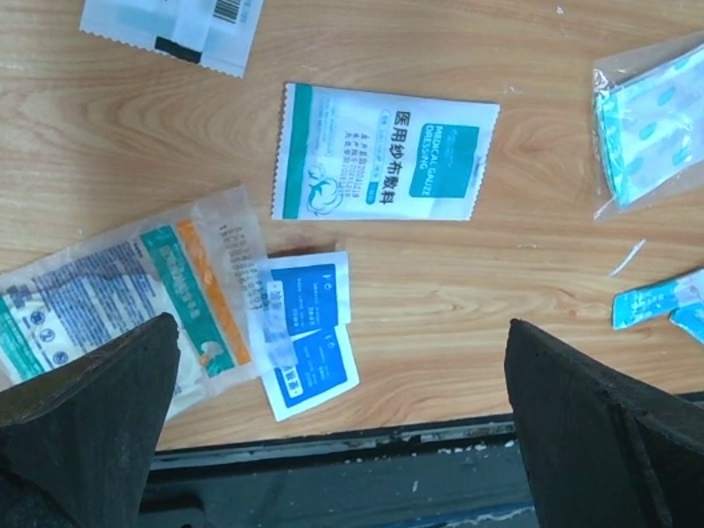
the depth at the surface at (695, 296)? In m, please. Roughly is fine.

The surface at (695, 296) sits about 0.39 m away.

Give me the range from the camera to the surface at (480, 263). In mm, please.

Roughly 314 mm.

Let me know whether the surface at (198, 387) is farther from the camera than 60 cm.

No

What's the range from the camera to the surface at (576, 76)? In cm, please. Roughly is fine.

The surface at (576, 76) sits about 28 cm away.

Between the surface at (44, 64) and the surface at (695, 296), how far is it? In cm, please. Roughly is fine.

It's about 40 cm.

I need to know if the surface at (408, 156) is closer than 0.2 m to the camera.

No

